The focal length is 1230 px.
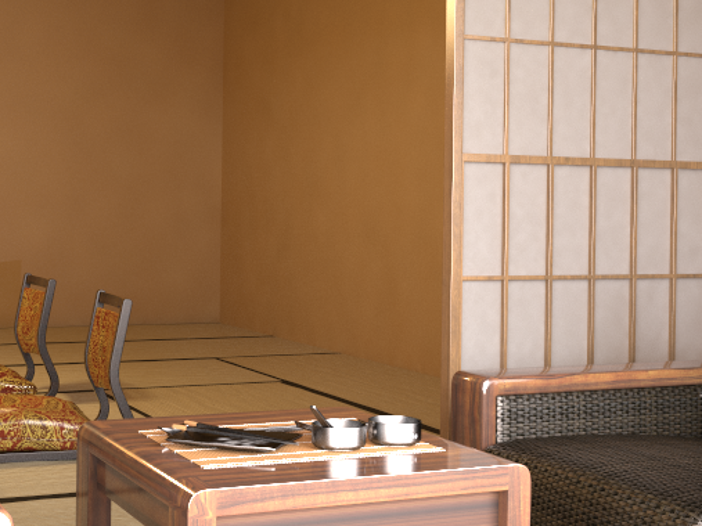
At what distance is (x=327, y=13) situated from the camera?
7.53m

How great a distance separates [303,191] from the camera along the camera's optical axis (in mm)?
7836

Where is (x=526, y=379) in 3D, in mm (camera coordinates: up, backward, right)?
(-242, -2612, 363)

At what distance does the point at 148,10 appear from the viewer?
28.7 ft

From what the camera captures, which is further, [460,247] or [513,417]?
[460,247]

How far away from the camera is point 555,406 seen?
2650 mm

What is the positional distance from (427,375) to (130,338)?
7.57 feet

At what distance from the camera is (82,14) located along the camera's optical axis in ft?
27.9

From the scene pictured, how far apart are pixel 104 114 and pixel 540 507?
22.3 ft

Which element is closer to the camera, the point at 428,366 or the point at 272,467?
the point at 272,467

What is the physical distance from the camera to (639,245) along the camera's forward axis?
13.7 feet

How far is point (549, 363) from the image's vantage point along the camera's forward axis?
3161 mm

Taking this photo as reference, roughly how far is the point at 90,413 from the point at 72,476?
3.91 feet

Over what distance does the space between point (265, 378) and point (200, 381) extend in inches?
13.8

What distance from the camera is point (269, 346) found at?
763 centimetres

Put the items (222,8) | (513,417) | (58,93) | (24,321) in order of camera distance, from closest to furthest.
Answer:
(513,417) → (24,321) → (58,93) → (222,8)

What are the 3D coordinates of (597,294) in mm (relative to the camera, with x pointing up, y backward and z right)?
(-99, -4113, 800)

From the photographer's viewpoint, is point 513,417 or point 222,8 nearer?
point 513,417

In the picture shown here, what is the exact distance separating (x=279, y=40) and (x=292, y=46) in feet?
0.74

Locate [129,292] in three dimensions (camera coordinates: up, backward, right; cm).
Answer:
(-22, -878, -160)

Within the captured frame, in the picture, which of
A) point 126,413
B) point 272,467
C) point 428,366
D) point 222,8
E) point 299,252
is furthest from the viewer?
point 222,8

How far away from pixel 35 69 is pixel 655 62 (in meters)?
5.10

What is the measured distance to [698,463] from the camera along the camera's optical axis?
92.3 inches
